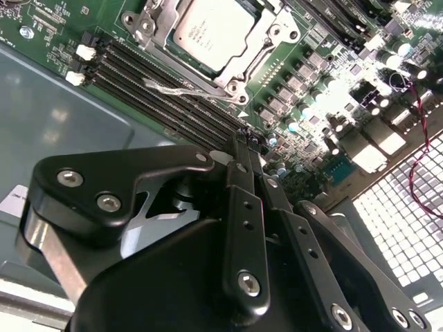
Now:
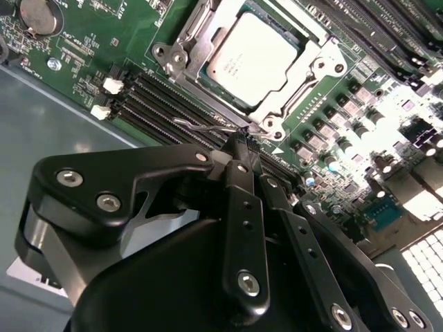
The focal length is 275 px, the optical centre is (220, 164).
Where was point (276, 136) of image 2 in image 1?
[241, 100]
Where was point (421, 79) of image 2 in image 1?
[364, 44]
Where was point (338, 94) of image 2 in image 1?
[294, 59]
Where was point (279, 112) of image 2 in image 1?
[241, 77]
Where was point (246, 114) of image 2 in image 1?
[212, 79]
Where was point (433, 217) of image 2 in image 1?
[378, 169]
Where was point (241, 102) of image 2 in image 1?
[207, 68]
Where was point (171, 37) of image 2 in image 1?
[138, 5]
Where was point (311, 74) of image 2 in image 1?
[268, 40]
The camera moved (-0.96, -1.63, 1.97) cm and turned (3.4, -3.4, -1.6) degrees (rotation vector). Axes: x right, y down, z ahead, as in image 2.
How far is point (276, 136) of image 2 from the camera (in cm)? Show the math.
Match in image 1: (241, 100)
Lens distortion: small
Corrected for the turn = (241, 100) rotated by (-3.4, 3.4, 1.6) degrees = (259, 117)
Disparity in y = 117 - 136 = -19 px
Pixels from centre = 117 - 164 = -47 px
Depth = (focal length * move down - pixels from centre * move ahead) / disparity = (275 * (-1.63) - (-47) * 1.97) / (-19) = (-448.25 - (-92.59)) / (-19) = -355.66 / (-19) = 18.7 cm
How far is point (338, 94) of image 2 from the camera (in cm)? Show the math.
Match in image 1: (294, 59)
Lens distortion: small
Corrected for the turn = (294, 59) rotated by (-3.4, 3.4, 1.6) degrees = (313, 78)
Disparity in x = 313 - 338 = -25 px
Pixels from centre = 313 - 220 = 93 px
Depth = (focal length * move right - pixels from centre * move ahead) / disparity = (275 * (-0.96) - 93 * 1.97) / (-25) = (-264 - 183.21) / (-25) = -447.21 / (-25) = 17.9 cm
